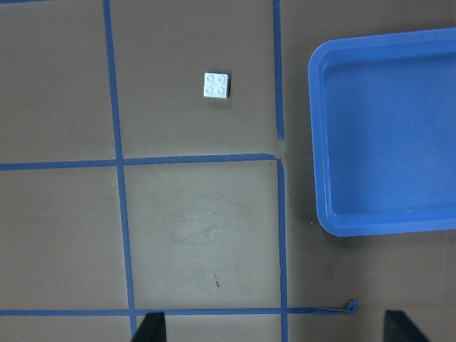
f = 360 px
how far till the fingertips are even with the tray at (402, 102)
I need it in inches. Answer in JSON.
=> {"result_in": 14.2}
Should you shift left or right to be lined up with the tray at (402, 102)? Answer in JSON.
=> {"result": "right"}
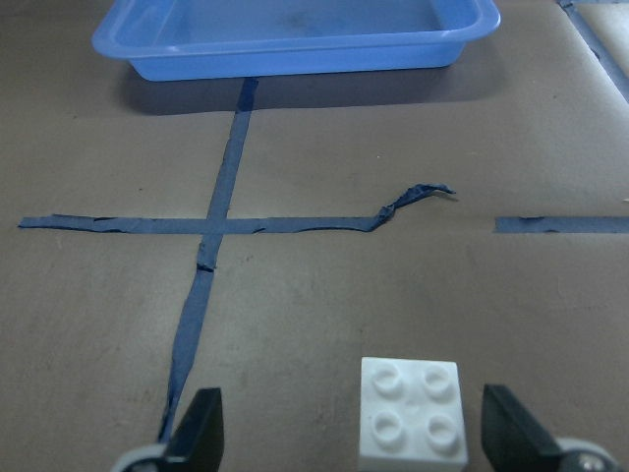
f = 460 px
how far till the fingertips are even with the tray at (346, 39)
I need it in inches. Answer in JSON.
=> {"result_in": 5.1}
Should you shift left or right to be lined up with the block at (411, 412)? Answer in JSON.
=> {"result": "right"}
